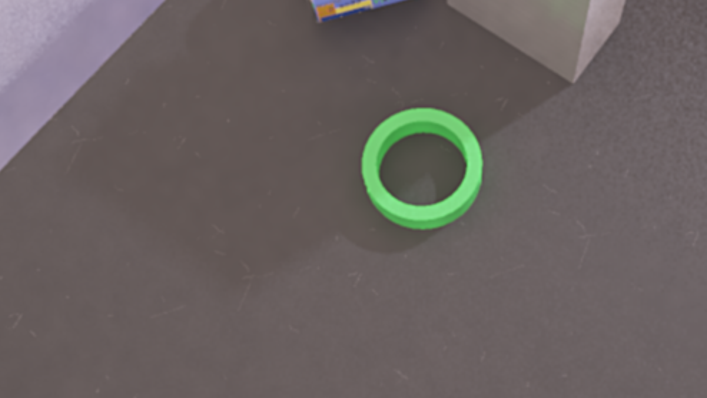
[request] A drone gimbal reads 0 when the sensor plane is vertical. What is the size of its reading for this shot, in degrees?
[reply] 70
